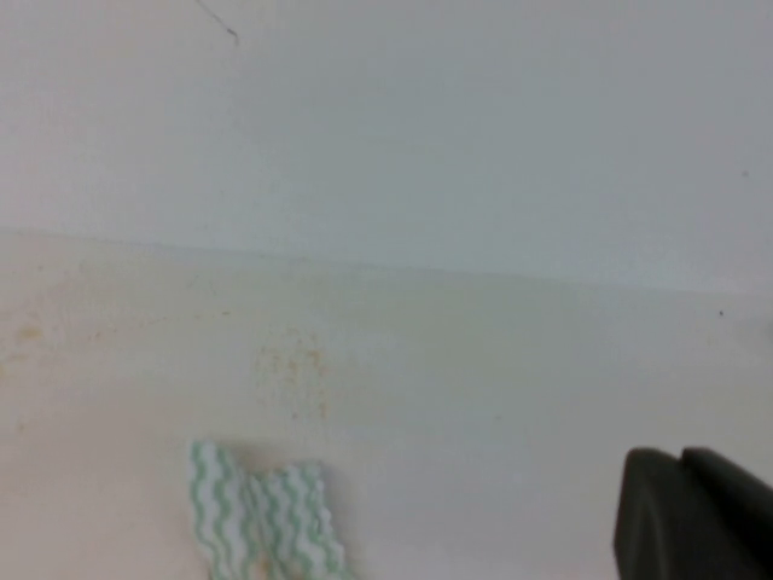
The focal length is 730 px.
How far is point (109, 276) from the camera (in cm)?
62.4
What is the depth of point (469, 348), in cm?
57.8
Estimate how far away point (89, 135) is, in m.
0.599
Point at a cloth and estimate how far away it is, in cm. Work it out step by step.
Position in the image: (262, 521)
Edges: (193, 509), (331, 509)
Apparent size = 331 - 193 = 138 px
Actual size ≈ 8.0 cm
Distance = focal length * actual size / apparent size = 730 * 8.0 / 138 = 42.3 cm
